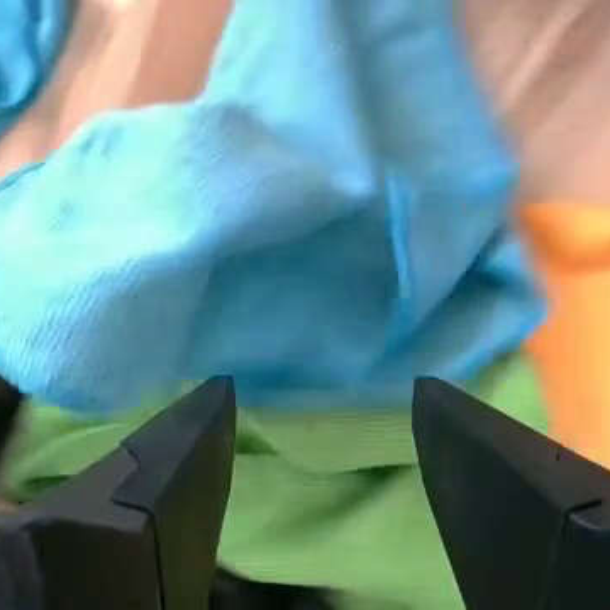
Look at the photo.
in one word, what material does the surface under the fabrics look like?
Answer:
wood
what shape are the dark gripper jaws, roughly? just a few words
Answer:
angular and tapered towards the tips
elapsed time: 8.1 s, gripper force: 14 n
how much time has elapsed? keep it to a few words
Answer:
8.1 s
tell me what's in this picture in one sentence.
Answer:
a blurry close-up of a gripper's two dark jaws over crumpled blue and green cloth, with something orange off to the right.
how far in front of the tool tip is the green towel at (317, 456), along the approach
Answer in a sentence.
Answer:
Moving straight along its axis, the tool tip reaches the level of the green towel at (317, 456) after 6.9 centimeters.
